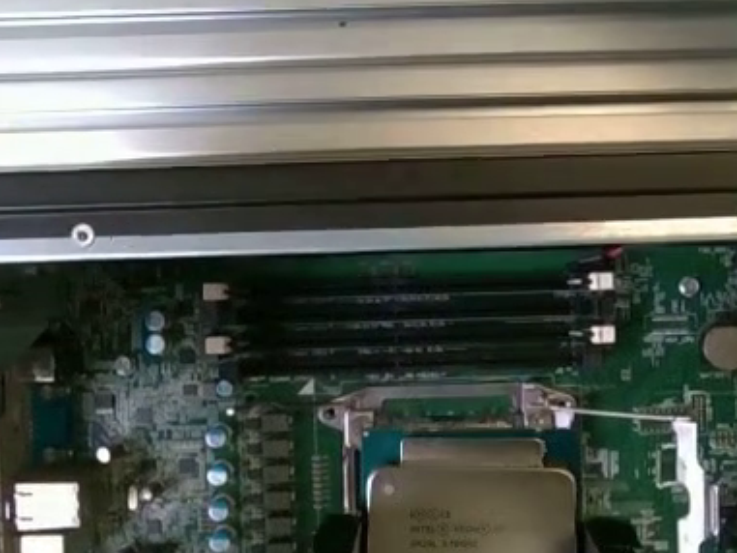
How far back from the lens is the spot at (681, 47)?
32.9 centimeters or so.
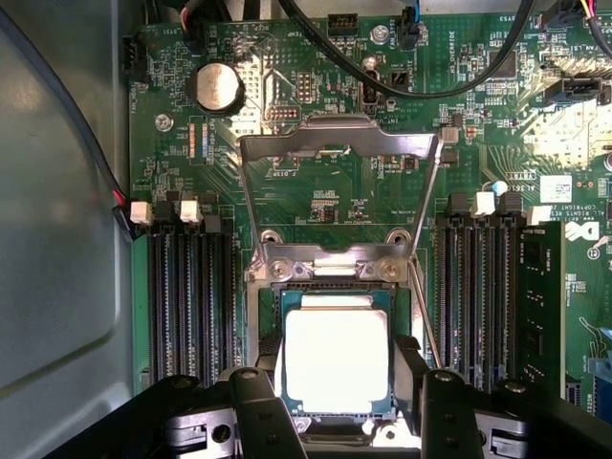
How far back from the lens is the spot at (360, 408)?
15.7 centimeters or so.
